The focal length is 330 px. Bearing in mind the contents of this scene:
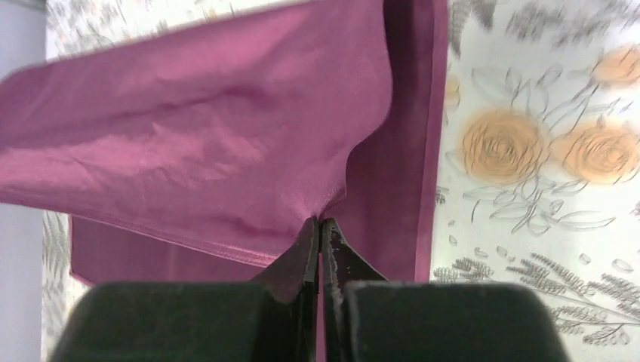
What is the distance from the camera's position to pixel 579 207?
152mm

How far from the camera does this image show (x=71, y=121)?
12.97 inches

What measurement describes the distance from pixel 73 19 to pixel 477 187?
0.519 metres

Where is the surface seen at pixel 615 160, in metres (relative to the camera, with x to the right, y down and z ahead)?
(0.131, -0.011, 0.145)

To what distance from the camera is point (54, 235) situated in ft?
1.560

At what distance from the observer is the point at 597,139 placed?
14.8 cm

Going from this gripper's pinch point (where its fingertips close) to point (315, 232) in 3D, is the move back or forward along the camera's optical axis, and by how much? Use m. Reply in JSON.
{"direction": "back", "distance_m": 0.029}

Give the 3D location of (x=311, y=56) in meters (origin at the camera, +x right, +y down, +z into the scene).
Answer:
(-0.008, -0.084, 0.215)

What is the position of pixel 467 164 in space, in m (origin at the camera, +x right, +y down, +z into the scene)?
(0.079, -0.011, 0.177)

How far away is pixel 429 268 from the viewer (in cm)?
19.0

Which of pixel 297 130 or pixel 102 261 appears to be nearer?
pixel 297 130

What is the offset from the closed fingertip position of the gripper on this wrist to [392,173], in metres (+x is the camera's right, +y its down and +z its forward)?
(0.043, -0.025, 0.050)

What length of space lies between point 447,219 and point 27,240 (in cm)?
65.3

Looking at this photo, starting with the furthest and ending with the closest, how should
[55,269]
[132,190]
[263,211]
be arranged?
[55,269] > [132,190] > [263,211]

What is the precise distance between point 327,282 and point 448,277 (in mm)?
130

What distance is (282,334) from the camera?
0.044 m

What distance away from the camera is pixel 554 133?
156 mm

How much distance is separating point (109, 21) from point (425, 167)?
0.396 meters

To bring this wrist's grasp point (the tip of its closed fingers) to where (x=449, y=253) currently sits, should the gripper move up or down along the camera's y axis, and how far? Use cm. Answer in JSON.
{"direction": "down", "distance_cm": 2.1}

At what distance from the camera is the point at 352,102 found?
19.9cm

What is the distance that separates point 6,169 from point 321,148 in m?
0.403

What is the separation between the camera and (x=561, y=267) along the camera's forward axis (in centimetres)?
15.7

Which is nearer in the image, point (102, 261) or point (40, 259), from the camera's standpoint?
point (102, 261)

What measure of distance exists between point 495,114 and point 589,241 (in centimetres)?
7.5

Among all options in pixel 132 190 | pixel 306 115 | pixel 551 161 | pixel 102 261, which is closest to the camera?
pixel 551 161

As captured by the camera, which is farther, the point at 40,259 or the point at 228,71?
the point at 40,259

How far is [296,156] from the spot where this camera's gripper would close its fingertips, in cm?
8.7
